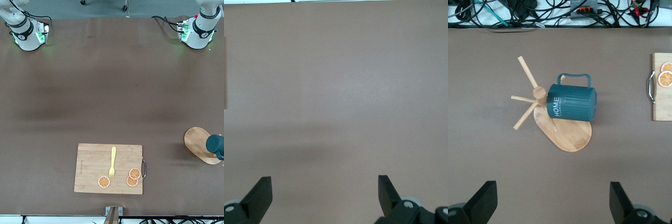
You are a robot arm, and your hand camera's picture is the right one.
Operator: What is the projected distance from the fingertips to the cup at x=571, y=102 along the approach direction? Measure in centimeters. A rough figure will do. Leave out the unit.
Robot: 25
Operator: In the wrist view, how should the gripper be shifted to sit in line with the cup at x=571, y=102? Measure in centimeters. A rough figure will do.
Robot: right by 2, then up by 8
